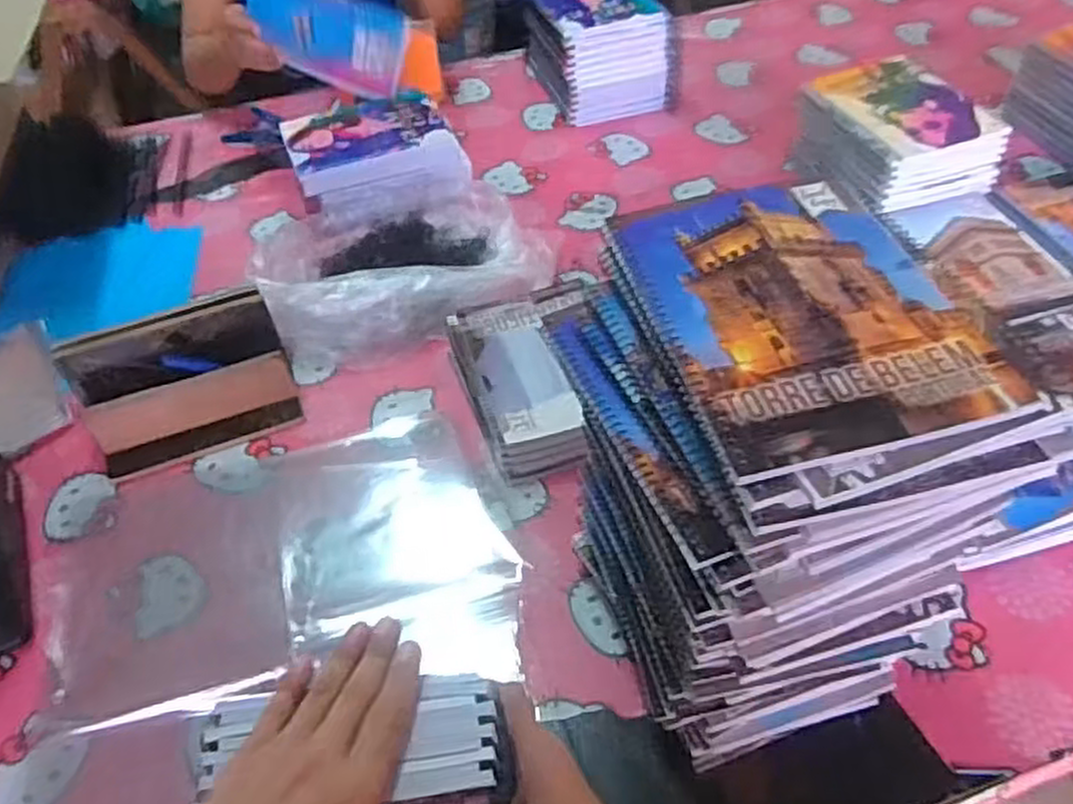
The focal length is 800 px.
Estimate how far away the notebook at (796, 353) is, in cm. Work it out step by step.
Endpoints: (610, 222), (1035, 397)
Real span ≈ 23.8 cm
Span in the image = √((1035 - 610)² + (397 - 222)²) = 460 px
Depth = focal length · real span / span in the image = 800 · 23.8 / 460 = 41.4 cm
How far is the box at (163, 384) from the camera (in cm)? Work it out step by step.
Endpoints: (82, 419), (285, 354)
Real span ≈ 21.0 cm
Span in the image = √((285 - 82)² + (419 - 354)²) = 213 px
Depth = focal length · real span / span in the image = 800 · 21.0 / 213 = 78.9 cm
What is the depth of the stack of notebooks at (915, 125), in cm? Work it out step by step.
Endpoints: (798, 135), (1011, 135)
Real span ≈ 26.0 cm
Span in the image = 1011 - 798 = 213 px
Depth = focal length · real span / span in the image = 800 · 26.0 / 213 = 97.7 cm
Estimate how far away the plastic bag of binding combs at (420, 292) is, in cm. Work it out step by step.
Endpoints: (268, 311), (543, 238)
Real span ≈ 33.0 cm
Span in the image = √((543 - 268)² + (311 - 238)²) = 285 px
Depth = focal length · real span / span in the image = 800 · 33.0 / 285 = 92.6 cm
